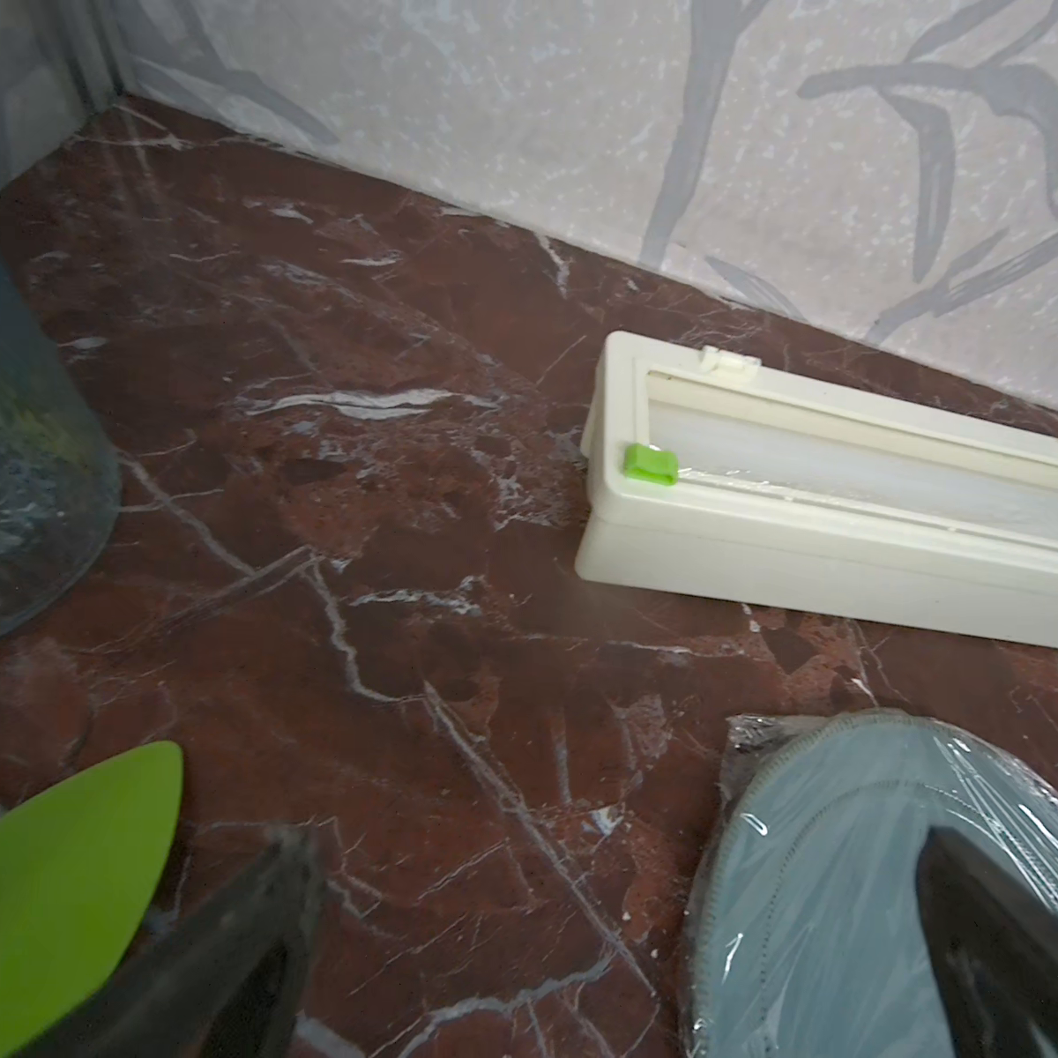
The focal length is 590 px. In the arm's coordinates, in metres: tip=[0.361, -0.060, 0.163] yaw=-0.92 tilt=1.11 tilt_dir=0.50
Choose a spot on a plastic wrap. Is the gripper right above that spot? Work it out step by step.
Plastic wrap: at (807, 949)
Where the gripper would land: (500, 929)
Gap right in the picture ≈ 0.116 m
Gap up in the picture ≈ -0.006 m
Picture right, in the arm's axes = (cos(yaw), sin(yaw)) = (cos(-0.92), sin(-0.92)) = (0.606, -0.796)
Picture up, in the arm's axes = (-sin(yaw), cos(yaw)) = (0.796, 0.606)
Move = gap right × picture right + gap up × picture up = 0.116 × (0.606, -0.796) + (-0.006) × (0.796, 0.606) = (0.066, -0.096) m
Target = tip + move = (0.361, -0.060) + (0.066, -0.096) = (0.427, -0.156) m
Distance to move = √(0.066² + (-0.096)²) = 0.116 m
Lined up (within 0.02 m)? 0.116 ≥ 0.02, so no
